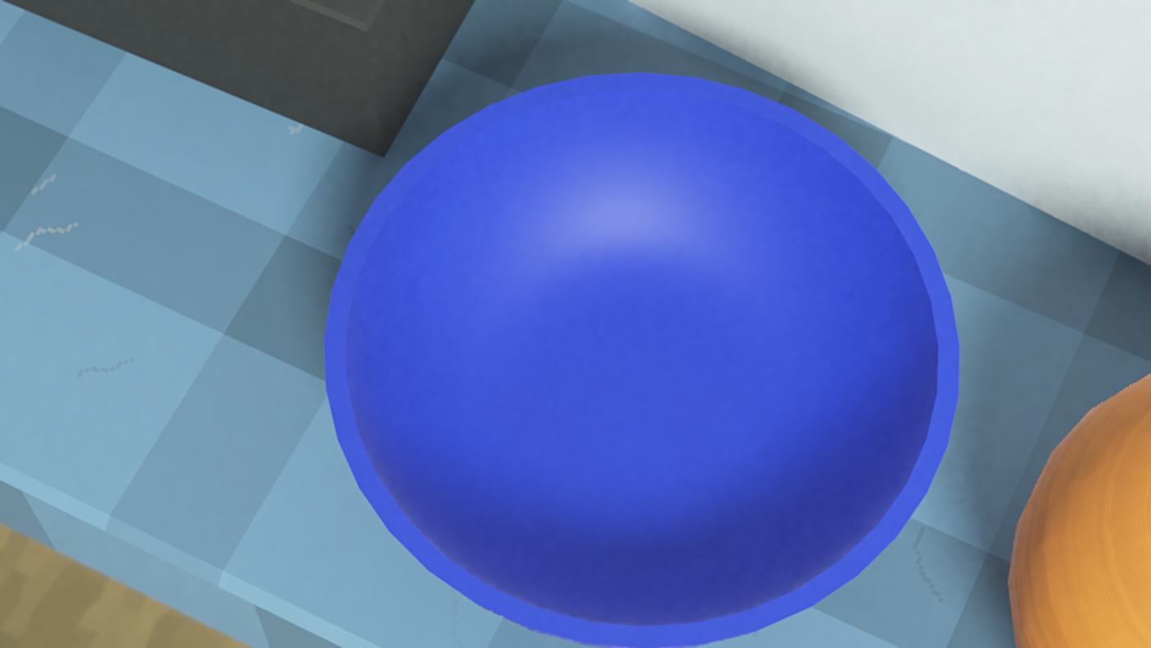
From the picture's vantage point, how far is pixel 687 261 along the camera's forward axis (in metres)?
0.345

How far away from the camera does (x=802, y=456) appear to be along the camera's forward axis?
33.1 cm

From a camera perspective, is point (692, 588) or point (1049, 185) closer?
point (692, 588)

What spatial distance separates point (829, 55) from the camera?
0.353 m

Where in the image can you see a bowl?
(641, 360)

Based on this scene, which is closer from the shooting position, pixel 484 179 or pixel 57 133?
pixel 484 179

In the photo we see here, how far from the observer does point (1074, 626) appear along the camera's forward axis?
28.0cm

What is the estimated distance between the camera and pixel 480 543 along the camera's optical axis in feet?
1.046

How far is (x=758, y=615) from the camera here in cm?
29.7

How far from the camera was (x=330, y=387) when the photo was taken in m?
0.311

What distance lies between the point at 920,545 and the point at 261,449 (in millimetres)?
100

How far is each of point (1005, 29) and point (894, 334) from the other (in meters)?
0.047

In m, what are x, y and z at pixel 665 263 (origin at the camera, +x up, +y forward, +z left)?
(0.009, 0.346, -0.014)

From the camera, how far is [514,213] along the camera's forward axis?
341 millimetres

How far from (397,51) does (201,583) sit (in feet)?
0.282

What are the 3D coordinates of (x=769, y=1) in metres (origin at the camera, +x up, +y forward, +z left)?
(0.051, 0.350, -0.031)
